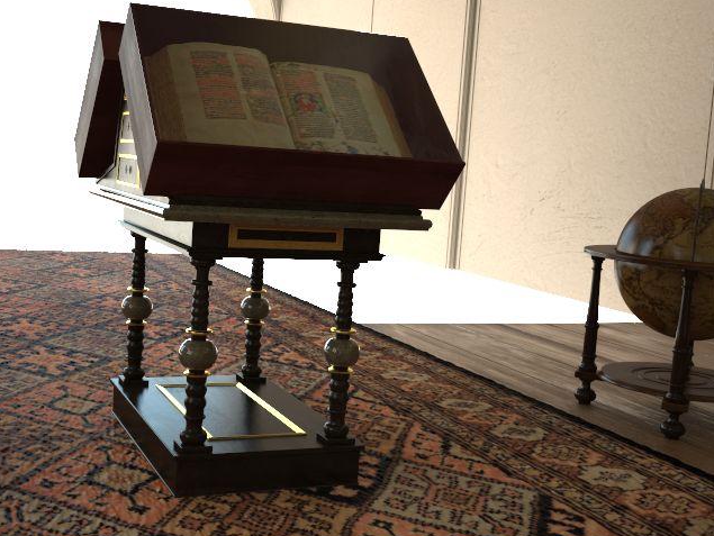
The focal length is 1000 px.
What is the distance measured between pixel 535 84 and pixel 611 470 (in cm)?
816

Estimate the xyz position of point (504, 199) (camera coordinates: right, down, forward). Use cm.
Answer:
(188, -88, 1280)

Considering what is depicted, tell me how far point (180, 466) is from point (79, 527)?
1.64 feet

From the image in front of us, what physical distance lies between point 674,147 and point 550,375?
4006 mm

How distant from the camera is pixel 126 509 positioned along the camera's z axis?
379 centimetres

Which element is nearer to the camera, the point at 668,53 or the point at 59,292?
the point at 59,292

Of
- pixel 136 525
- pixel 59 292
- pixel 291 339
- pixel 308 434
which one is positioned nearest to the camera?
pixel 136 525

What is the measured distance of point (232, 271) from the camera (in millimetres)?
11658

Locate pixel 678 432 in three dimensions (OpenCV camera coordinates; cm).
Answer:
(176, 90, 550)

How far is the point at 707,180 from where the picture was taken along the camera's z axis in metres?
9.47

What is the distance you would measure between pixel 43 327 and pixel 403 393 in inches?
115

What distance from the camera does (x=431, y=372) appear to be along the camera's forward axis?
265 inches

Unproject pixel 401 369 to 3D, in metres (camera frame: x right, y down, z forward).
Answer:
(0.30, 0.68, 6.76)

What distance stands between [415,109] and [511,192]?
28.6ft

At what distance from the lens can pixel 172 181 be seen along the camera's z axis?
3631 mm

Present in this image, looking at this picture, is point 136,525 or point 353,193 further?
point 353,193

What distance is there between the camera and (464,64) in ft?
44.6

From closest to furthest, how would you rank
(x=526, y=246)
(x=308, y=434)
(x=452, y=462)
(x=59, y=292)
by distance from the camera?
(x=308, y=434) → (x=452, y=462) → (x=59, y=292) → (x=526, y=246)

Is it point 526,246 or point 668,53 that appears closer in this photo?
point 668,53

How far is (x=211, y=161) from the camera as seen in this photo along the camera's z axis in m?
3.60

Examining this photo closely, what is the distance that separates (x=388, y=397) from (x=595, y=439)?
4.11 ft

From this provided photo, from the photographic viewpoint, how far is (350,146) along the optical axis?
382 centimetres

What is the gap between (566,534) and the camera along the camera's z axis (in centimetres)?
387
